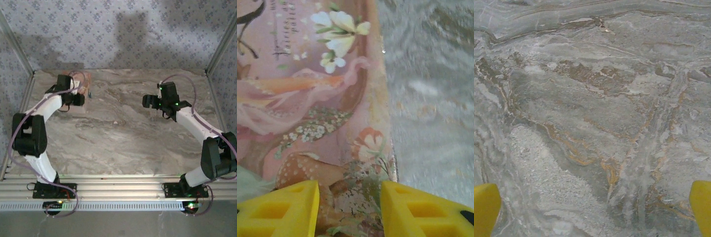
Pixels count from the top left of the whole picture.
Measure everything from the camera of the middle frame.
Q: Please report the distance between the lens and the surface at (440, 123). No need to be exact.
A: That's 20 cm.
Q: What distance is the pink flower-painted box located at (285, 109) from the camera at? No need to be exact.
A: Roughly 9 cm.
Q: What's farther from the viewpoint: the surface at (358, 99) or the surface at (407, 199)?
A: The surface at (358, 99) is deeper.
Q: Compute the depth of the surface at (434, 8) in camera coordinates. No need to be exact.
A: It's about 22 cm away.
